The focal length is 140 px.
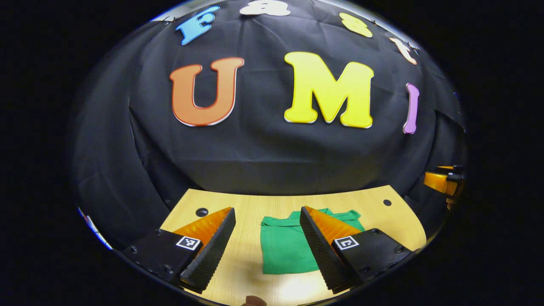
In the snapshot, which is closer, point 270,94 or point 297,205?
point 270,94

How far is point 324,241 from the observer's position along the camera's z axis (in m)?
0.07

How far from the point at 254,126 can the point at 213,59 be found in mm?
349

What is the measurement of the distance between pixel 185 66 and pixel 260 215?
29.40 inches

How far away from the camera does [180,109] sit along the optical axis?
0.41 metres

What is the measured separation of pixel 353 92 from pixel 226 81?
442mm

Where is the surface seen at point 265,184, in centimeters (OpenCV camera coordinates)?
(-1.7, 12.5, 50.9)

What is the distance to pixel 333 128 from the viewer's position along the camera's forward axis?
0.42m

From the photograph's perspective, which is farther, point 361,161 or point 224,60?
point 361,161

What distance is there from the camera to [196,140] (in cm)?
44.8

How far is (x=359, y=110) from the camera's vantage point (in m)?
0.38

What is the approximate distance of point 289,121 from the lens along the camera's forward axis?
0.42m

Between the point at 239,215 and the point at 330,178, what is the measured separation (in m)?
0.40

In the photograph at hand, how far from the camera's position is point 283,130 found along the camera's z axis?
0.43 metres

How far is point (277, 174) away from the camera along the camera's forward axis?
49.0cm

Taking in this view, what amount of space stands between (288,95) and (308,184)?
37.6 cm

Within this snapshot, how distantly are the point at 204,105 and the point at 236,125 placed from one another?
15.0 centimetres

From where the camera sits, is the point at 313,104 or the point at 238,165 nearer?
the point at 313,104

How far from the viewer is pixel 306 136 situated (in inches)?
16.98

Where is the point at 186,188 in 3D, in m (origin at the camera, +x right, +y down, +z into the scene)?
(-0.394, 0.175, 0.539)

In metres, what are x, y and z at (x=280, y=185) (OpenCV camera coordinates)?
(0.040, 0.134, 0.511)
